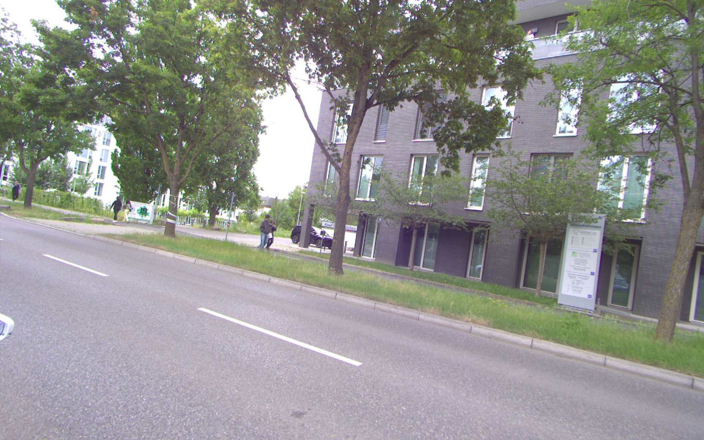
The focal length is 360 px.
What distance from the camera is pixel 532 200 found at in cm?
1445

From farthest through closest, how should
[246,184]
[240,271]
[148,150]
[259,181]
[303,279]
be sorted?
[259,181], [246,184], [148,150], [240,271], [303,279]

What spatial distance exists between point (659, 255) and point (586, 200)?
486 centimetres

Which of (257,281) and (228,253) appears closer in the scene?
(257,281)

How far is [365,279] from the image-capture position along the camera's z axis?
32.8ft

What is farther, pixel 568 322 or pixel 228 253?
pixel 228 253

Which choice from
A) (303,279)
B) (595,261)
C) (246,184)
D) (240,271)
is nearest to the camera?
(303,279)

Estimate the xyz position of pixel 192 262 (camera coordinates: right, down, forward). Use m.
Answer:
(-4.76, 0.94, 10.70)

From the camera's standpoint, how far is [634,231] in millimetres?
11785

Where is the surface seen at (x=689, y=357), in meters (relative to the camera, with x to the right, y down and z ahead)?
(5.25, 1.92, 5.65)

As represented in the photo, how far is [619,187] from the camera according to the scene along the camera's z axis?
511 inches

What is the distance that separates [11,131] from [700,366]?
31808 millimetres

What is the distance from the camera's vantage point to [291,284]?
8761mm

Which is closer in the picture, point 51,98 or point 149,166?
point 51,98

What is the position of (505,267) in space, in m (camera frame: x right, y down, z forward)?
(7.06, 1.67, 16.80)

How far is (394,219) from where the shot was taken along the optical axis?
16.7m

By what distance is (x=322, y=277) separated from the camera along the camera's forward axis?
975 centimetres

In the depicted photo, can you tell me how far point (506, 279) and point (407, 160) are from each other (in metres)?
8.07

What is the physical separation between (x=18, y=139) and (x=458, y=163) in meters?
27.9

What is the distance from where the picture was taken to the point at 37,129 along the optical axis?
78.3 ft

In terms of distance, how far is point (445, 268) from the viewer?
19.9m

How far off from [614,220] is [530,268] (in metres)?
6.40

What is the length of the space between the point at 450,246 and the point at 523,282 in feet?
13.1
